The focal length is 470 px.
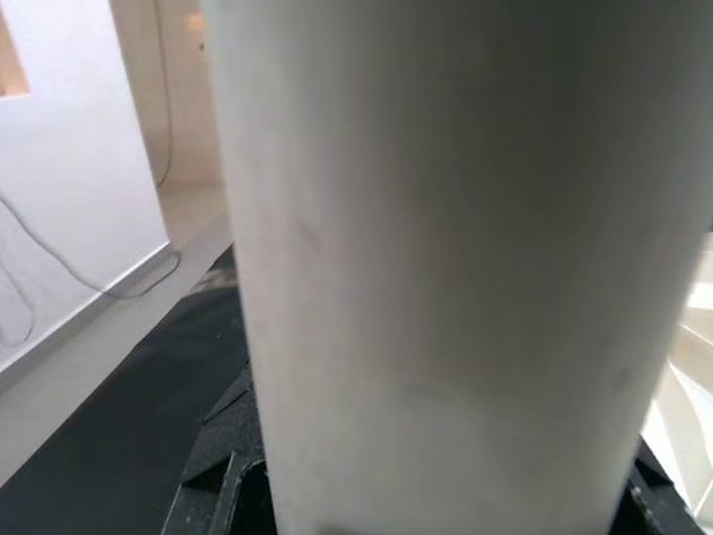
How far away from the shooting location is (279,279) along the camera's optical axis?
0.051 meters

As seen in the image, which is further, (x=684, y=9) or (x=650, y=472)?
(x=650, y=472)

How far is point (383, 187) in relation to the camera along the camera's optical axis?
0.043 meters

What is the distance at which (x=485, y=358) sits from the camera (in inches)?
1.90

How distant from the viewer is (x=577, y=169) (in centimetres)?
4.0

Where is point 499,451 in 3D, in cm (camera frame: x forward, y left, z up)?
(5.3, -1.6, -2.1)

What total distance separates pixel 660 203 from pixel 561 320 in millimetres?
14

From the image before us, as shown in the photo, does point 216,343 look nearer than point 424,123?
No

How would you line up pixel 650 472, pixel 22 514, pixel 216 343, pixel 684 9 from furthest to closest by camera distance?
pixel 216 343
pixel 22 514
pixel 650 472
pixel 684 9

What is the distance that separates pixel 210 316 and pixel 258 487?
1.264 ft

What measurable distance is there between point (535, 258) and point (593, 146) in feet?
0.036

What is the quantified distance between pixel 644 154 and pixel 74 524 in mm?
310

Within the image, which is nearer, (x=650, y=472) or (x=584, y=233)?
(x=584, y=233)

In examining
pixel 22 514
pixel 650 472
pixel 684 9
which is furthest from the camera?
pixel 22 514

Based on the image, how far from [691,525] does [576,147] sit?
5.4cm

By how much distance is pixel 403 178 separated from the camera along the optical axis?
42 mm

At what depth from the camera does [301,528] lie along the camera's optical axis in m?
0.062

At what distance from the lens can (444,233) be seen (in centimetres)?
4.3

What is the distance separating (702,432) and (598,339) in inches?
11.95

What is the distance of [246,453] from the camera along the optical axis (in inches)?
2.54

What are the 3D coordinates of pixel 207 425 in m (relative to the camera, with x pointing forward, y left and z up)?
(0.072, 0.023, -0.024)

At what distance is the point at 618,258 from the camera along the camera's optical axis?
4.4 centimetres

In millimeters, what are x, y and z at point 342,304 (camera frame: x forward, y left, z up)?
(49, 1, -4)
